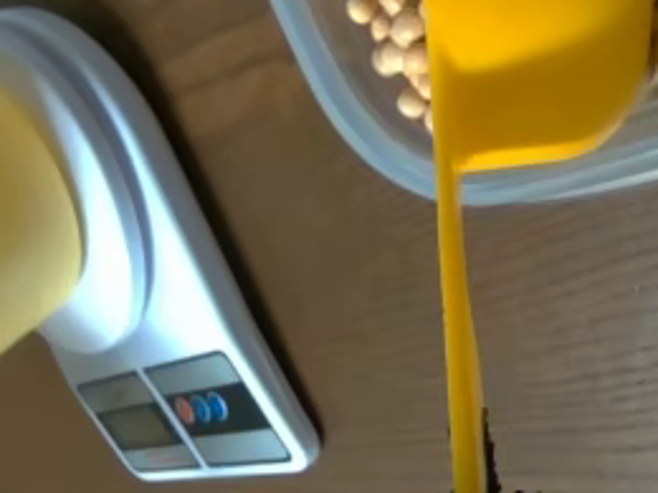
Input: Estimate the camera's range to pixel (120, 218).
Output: The distance between the camera and pixel (120, 218) comes out to 32.5cm.
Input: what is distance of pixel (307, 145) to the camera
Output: Along the camera's viewing axis, pixel (307, 145) is 29.2cm out.
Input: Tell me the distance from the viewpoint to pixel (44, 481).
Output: Pixel (44, 481) sits 58.8cm from the camera.
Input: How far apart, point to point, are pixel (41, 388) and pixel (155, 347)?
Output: Pixel (155, 347) lies at a distance from pixel (41, 388) of about 19.2cm.
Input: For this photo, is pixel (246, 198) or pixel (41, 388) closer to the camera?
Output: Between pixel (246, 198) and pixel (41, 388), the one that comes first in depth is pixel (246, 198).
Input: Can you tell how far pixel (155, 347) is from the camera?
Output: In camera coordinates, pixel (155, 347) has a depth of 36.8cm.
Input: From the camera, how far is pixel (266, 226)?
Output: Pixel (266, 226) sits 32.2cm from the camera.
